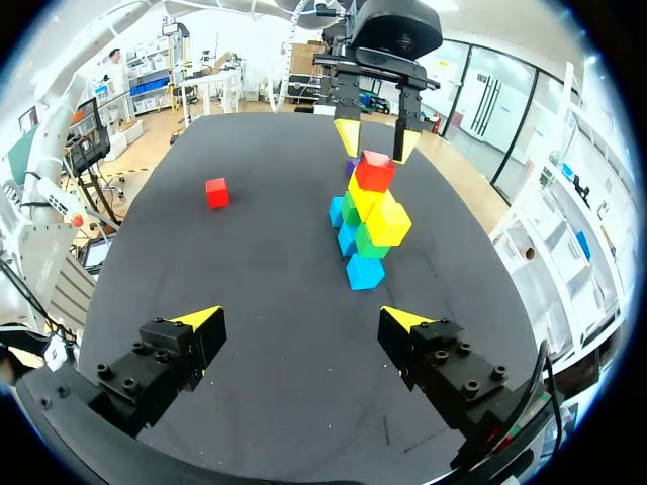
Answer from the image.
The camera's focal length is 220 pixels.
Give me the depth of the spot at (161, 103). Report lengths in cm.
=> ~279.5cm.
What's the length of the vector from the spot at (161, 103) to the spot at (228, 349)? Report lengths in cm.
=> ~468.7cm.
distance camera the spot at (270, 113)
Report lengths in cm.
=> ~58.6cm.
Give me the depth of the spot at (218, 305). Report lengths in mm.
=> ~196mm.
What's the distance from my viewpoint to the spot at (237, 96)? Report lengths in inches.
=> ~93.4in.
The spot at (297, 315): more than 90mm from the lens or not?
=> Yep.
